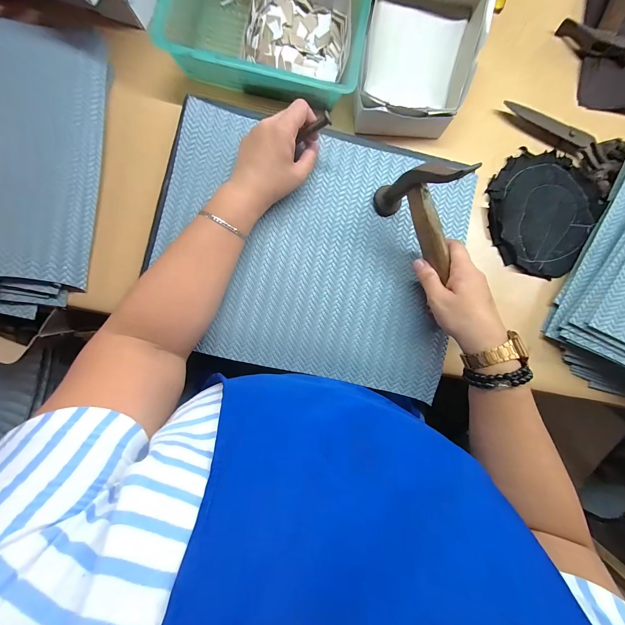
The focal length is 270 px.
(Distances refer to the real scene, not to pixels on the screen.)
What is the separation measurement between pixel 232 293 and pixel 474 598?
32.0 centimetres

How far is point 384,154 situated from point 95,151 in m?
0.375

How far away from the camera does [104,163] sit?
0.344 metres

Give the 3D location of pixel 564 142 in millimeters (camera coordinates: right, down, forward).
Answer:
(378, -254, 399)

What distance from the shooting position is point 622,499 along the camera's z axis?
0.666 meters

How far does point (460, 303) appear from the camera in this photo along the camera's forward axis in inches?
11.12

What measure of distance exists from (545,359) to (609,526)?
667mm

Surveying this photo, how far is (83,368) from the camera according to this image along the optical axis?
0.752ft

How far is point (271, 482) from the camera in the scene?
160 millimetres

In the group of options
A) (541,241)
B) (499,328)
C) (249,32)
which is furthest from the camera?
(541,241)

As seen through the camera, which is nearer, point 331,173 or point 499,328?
point 499,328

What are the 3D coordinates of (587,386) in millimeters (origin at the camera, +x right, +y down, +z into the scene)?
(405, 109, 391)

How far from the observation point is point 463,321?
0.281 meters

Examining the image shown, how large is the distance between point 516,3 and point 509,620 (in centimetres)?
72.4

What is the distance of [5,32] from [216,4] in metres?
0.266

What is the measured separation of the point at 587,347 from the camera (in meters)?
0.360

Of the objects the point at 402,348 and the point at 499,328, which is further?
the point at 402,348

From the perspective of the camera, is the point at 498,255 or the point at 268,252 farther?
the point at 498,255

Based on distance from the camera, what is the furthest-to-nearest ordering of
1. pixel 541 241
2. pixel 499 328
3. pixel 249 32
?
pixel 541 241, pixel 249 32, pixel 499 328

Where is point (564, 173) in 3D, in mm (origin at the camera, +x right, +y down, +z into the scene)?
(375, -206, 395)

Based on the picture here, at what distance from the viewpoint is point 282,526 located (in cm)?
14.3

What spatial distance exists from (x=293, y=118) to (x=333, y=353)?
0.895 feet

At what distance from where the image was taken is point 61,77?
0.338 meters
